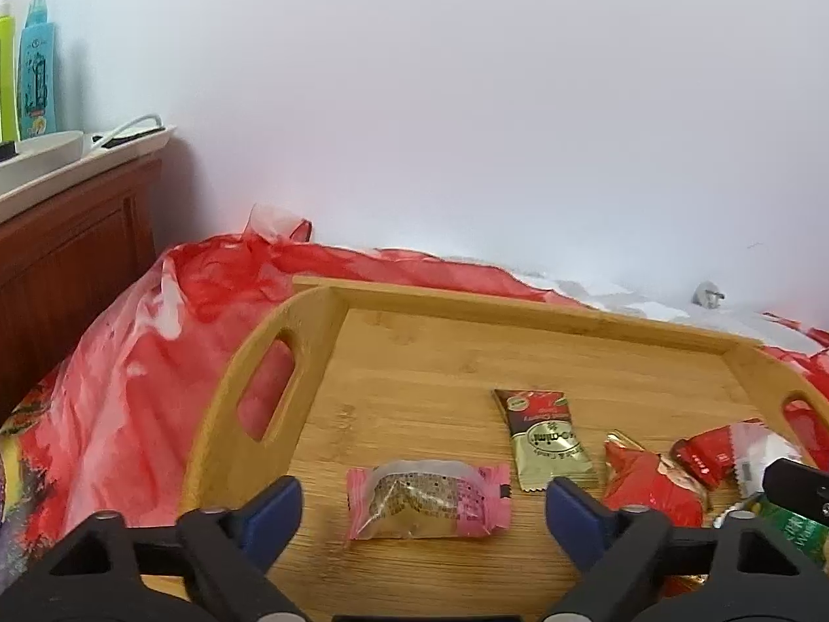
<question>Does the pink packet at x=399, y=497 fit in 3 inches of space side to side?
Options: No | Yes</question>
<answer>Yes</answer>
<question>Which one is closer up, the pink packet at x=399, y=497 or the brown packet at x=545, y=442?
Options: the brown packet | the pink packet</question>
<answer>the pink packet</answer>
<question>What distance is the wooden tray from the camera at?
Options: 8 inches | 23 inches | 11 inches | 16 inches</question>
<answer>11 inches</answer>
<question>What depth does the camera see the red snack packet at x=643, y=480 at?
Options: 7 inches | 14 inches</question>
<answer>7 inches</answer>
<question>What's the spatial distance between the wooden tray at x=396, y=374 and the brown packet at x=545, y=442 in inches? Round it.</question>
<answer>4 inches</answer>
